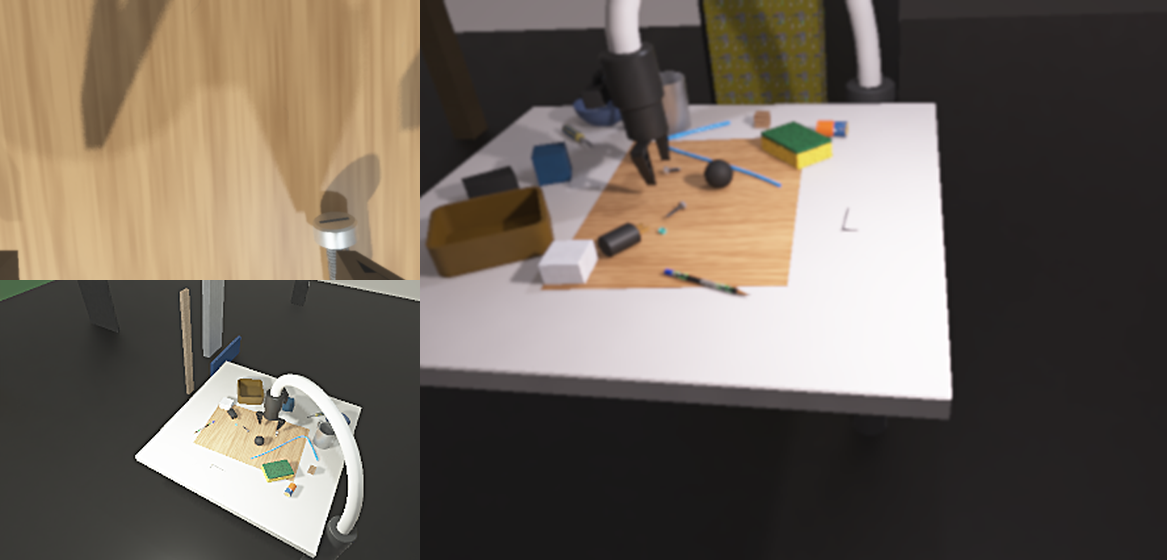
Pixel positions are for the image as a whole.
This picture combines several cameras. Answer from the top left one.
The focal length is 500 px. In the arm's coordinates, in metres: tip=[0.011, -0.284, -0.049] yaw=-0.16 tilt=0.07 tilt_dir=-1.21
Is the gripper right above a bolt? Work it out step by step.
Bolt: at (334, 236)
Spot straight below the gripper: (180, 233)
Error right in the image ≈ 0.039 m
Error up in the image ≈ 0.004 m
Image right, in the arm's axes = (cos(yaw), sin(yaw)) = (cos(-0.16), sin(-0.16)) = (0.987, -0.159)
Image up, in the arm's axes = (-sin(yaw), cos(yaw)) = (0.159, 0.987)
Move = error right · image right + error up · image up = 0.039 · (0.987, -0.159) + 0.004 · (0.159, 0.987) = (0.039, -0.002) m
Target = tip + move = (0.011, -0.284) + (0.039, -0.002) = (0.050, -0.286) m
Distance to move = √(0.039² + (-0.002)²) = 0.039 m
Lined up (within 0.02 m)? 0.039 ≥ 0.02, so no
